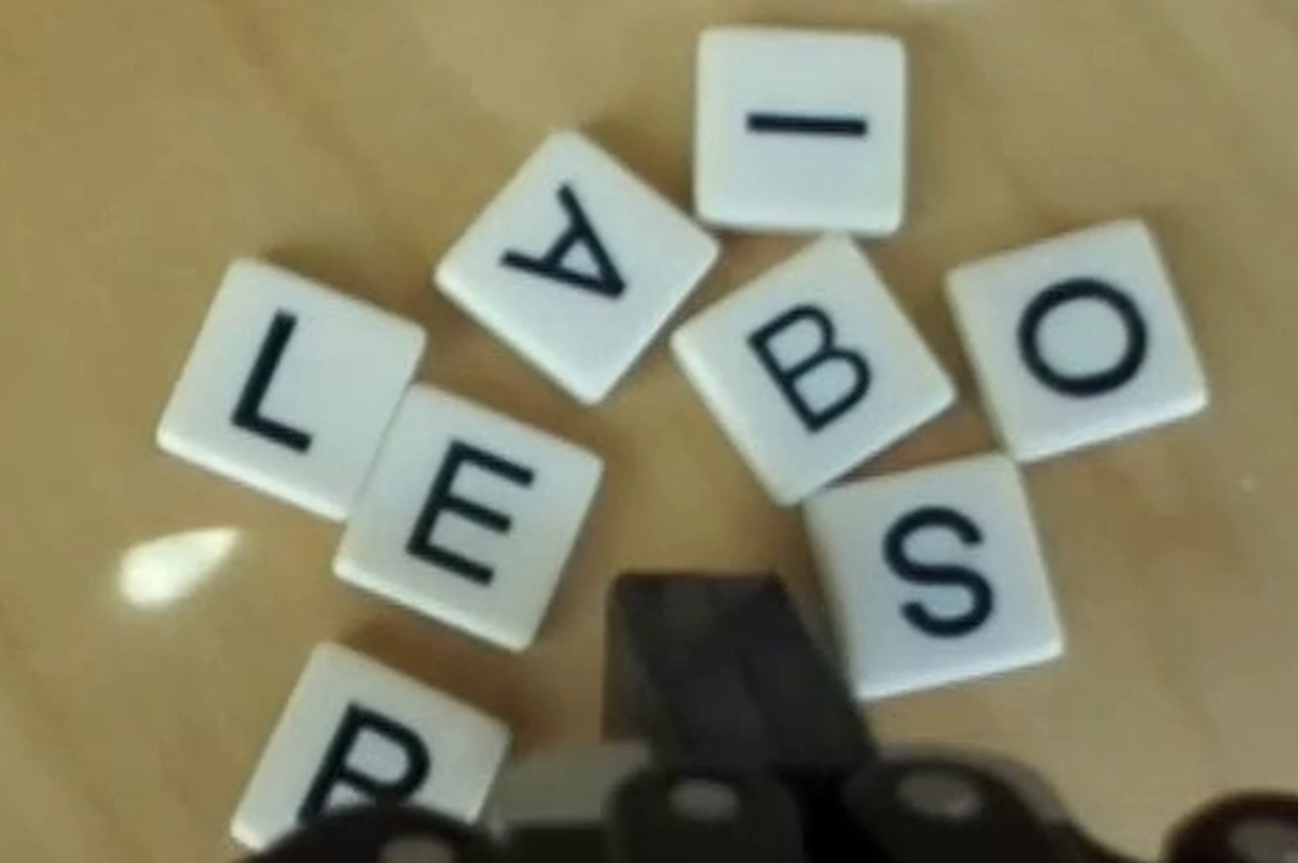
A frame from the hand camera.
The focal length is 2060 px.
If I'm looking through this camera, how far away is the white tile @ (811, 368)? ~18.2 centimeters
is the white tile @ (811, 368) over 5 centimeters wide no
